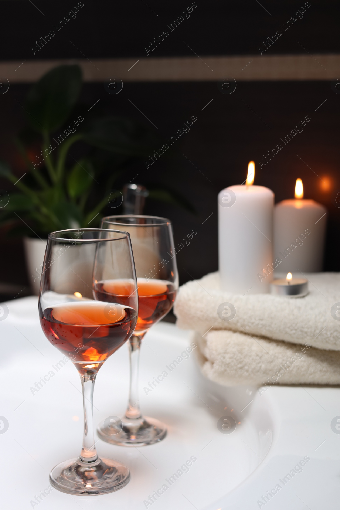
Measure the wine glass at (87, 334) to the lit tealight candle at (289, 287), straight line. Give it in centimeters. Just the number.
22.9
I want to know how far the wine glass stem at (87, 418) is from the camera. Give it in centimeters. Just the number.
58.8
Which is farther out, the white pillar candle at (245, 237) or point (46, 153)?
point (46, 153)
Tell me the distance from the viewpoint to the wine glass at (87, 334). Give it in centimeters. Just the number.
56.4
Which one is less deep in the scene, the white plant pot or point (19, 378)?
point (19, 378)
What's the distance from my viewpoint to the lit tealight candle at (289, 287) in centimeters? Just the number.
69.8
In terms of distance from the camera, does point (153, 397) exceed point (246, 152)? Yes or no?
No
Quick one: depth of the second wine glass at (150, 312) in centimeters? Just the number.
67.3
